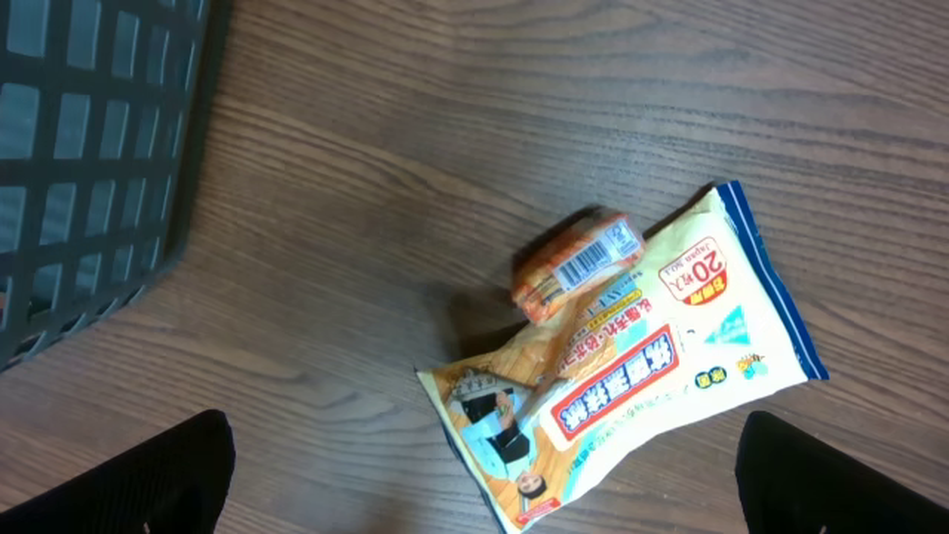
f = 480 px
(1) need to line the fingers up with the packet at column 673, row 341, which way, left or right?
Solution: Right
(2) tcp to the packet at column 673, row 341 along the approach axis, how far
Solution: 16.4 centimetres
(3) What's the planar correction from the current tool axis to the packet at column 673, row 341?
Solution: Right: 11.6 centimetres; down: 9.1 centimetres
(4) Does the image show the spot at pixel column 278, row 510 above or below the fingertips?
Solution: Below
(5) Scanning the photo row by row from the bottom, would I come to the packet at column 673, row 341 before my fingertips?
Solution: No
